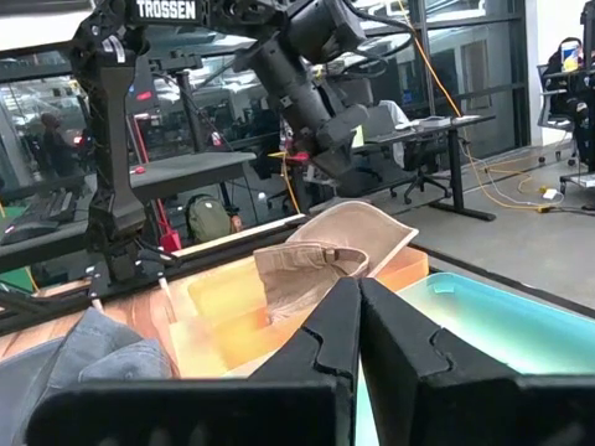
| pixel (296, 226) distance from lens | 0.91 m |
| pixel (217, 286)/pixel (522, 67) closer to camera | Pixel (217, 286) |
| pixel (563, 242) camera range | 2.74 m |
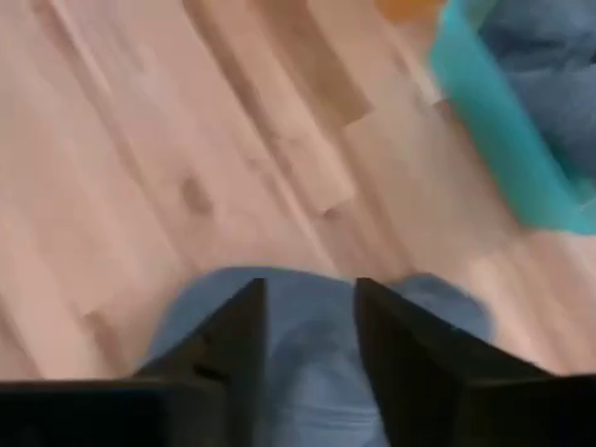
| pixel (97, 22) distance from lens | 0.30 m |
| pixel (337, 375) camera range | 0.23 m |
